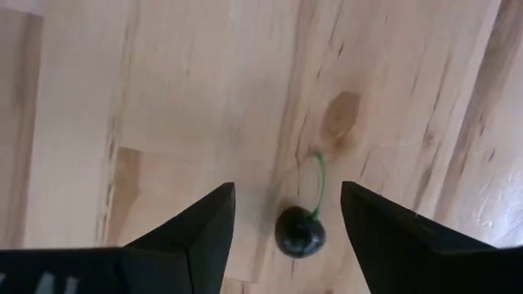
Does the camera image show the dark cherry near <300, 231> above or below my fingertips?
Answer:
Below
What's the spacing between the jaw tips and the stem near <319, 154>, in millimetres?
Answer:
About 40 millimetres
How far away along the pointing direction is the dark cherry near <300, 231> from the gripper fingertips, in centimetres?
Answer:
About 2.1 centimetres
